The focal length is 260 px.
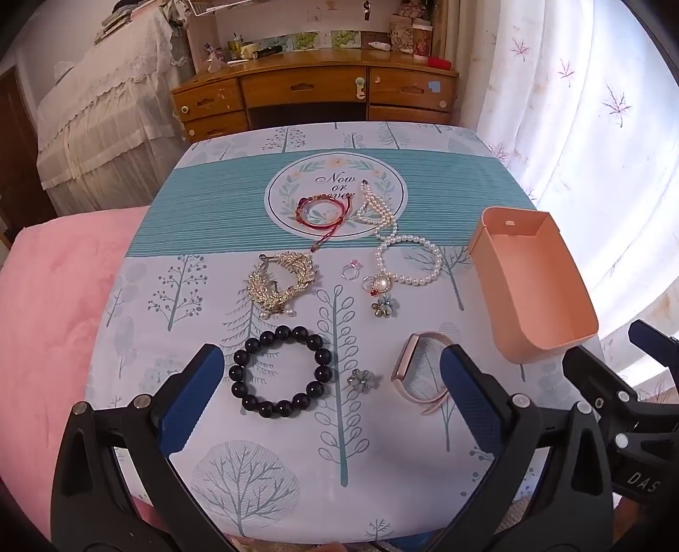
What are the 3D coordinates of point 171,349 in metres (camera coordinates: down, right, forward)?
(0.087, -0.171, 0.229)

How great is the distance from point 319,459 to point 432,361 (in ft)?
0.429

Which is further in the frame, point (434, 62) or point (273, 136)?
point (434, 62)

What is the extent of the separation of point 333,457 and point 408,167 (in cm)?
40.1

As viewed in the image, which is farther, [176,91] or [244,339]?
[176,91]

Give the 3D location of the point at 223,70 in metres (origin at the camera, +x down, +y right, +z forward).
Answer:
(-0.894, -0.496, 0.857)

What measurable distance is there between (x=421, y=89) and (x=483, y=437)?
41.65 inches

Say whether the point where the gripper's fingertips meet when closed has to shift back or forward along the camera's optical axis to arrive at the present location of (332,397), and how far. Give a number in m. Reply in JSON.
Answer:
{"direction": "forward", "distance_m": 0.072}

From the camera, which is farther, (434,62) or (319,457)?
(434,62)

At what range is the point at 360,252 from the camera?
0.291 m

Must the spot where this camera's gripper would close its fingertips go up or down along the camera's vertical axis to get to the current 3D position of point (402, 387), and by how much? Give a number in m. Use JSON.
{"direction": "down", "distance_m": 0.064}

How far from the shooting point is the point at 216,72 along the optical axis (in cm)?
84.9

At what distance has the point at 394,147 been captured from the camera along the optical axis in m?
0.428

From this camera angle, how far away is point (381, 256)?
28.7 cm

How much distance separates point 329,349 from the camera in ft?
0.748

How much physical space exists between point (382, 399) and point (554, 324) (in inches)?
8.77

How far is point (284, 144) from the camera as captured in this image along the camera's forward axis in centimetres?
45.2

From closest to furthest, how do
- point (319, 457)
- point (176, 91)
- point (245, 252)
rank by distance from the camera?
point (319, 457), point (245, 252), point (176, 91)

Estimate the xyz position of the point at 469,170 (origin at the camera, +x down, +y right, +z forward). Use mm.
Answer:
(-167, 236, 386)

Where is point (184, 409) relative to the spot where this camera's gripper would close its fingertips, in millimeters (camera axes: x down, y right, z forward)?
(13, -49, -63)

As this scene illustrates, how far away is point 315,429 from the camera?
18.7 cm

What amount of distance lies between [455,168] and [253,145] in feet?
1.253

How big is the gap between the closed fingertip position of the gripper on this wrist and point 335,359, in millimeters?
103

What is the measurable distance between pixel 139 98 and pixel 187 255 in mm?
1087

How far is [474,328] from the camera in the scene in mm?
229

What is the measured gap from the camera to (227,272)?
0.932ft

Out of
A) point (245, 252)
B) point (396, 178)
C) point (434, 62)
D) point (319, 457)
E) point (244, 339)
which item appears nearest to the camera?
point (319, 457)
